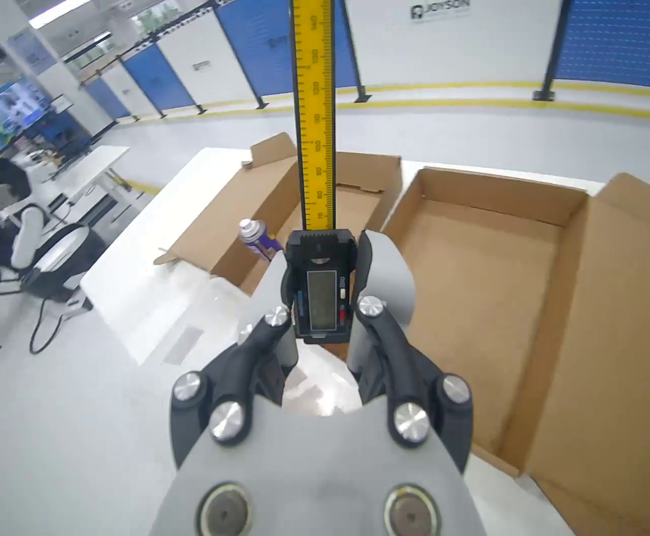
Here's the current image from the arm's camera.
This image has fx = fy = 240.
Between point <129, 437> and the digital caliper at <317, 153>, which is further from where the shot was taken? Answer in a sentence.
Comparing the digital caliper at <317, 153> with point <129, 437>, the object at greater depth is point <129, 437>.

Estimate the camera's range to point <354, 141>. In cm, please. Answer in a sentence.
Looking through the camera, point <354, 141> is about 196.3cm away.

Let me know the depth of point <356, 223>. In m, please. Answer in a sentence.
The range from the camera to point <356, 223> is 0.444m.

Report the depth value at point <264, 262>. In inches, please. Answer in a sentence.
Point <264, 262> lies at roughly 18.4in from the camera.

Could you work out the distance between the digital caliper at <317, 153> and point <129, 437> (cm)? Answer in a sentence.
As the crow flies, the digital caliper at <317, 153> to point <129, 437> is 177.2cm.

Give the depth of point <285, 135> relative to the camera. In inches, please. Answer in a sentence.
Point <285, 135> sits 20.1in from the camera.

